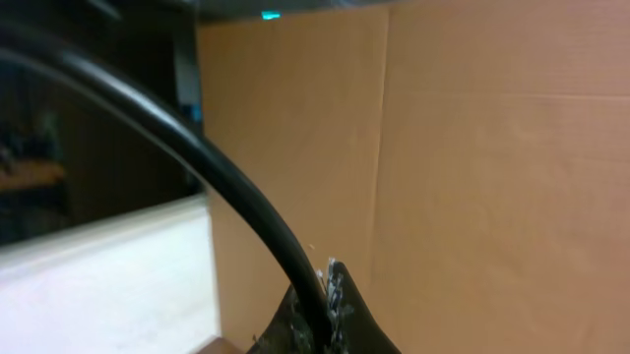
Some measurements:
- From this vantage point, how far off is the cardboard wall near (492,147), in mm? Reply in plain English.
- Measured from the camera, the cardboard wall near (492,147) is 363 mm away.
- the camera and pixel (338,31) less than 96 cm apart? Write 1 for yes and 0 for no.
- 1
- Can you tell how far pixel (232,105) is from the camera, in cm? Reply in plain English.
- Looking through the camera, pixel (232,105) is about 56 cm away.
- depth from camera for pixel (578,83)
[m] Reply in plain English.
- Pixel (578,83) is at a depth of 0.31 m.
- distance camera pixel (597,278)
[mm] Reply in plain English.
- The estimated depth of pixel (597,278) from the camera is 337 mm.
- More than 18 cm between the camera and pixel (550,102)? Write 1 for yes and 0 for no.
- 1
